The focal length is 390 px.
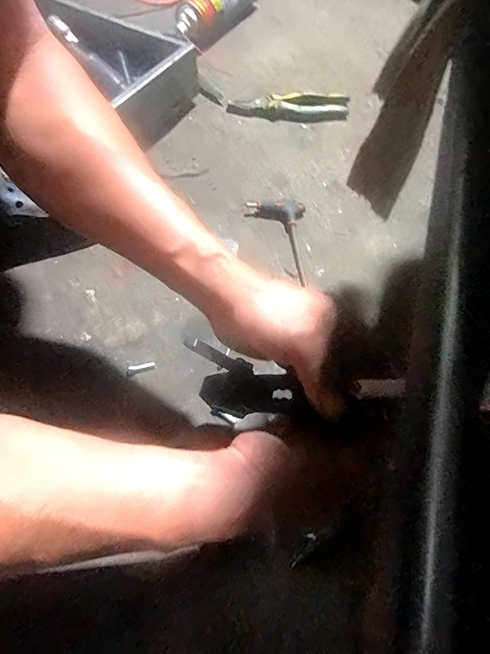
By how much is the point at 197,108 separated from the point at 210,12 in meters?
0.206

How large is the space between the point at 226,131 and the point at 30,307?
0.404m

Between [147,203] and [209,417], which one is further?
[209,417]

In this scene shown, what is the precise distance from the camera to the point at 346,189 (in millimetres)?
568

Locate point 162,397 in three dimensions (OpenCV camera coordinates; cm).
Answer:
(-8.5, 7.2, 40.1)

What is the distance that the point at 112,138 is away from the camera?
265mm

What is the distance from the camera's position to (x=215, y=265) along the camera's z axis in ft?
0.867

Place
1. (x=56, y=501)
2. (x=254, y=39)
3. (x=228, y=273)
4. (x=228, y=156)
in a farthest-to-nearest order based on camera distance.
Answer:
(x=254, y=39)
(x=228, y=156)
(x=228, y=273)
(x=56, y=501)

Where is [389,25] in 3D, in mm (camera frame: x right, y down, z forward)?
(296, -619, 802)

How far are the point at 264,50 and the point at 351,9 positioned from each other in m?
0.268

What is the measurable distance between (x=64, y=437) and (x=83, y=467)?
0.021 metres

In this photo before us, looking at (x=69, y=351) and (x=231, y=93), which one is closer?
(x=69, y=351)

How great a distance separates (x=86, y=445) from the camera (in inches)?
9.10

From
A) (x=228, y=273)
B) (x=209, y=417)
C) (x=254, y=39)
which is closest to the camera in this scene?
(x=228, y=273)

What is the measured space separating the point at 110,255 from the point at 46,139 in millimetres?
230

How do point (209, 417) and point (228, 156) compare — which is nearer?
point (209, 417)

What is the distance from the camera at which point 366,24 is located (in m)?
0.810

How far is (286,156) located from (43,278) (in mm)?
389

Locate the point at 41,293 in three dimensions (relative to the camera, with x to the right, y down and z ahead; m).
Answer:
(-0.233, -0.039, 0.449)

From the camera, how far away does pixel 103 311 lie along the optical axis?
0.442 m

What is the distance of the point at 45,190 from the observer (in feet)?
0.900

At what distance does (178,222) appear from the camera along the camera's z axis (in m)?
0.269

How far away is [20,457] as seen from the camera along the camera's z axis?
21.2 centimetres
